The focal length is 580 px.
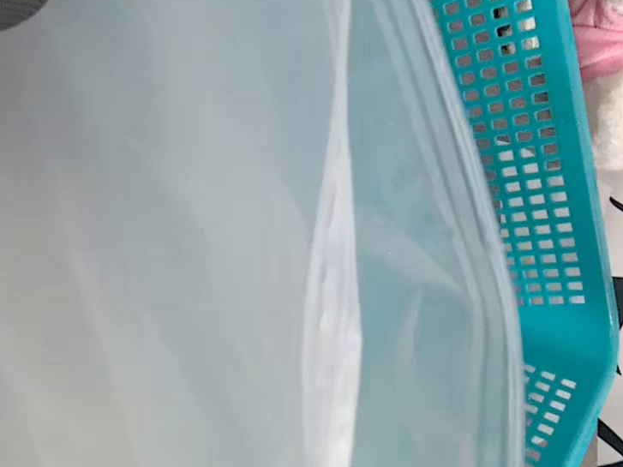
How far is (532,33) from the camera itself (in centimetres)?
33.1

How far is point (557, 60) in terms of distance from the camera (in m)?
0.331

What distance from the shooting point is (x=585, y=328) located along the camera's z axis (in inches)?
15.67

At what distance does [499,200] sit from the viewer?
0.393 m

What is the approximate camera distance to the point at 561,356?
401 mm

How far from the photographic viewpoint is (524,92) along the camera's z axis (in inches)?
13.72
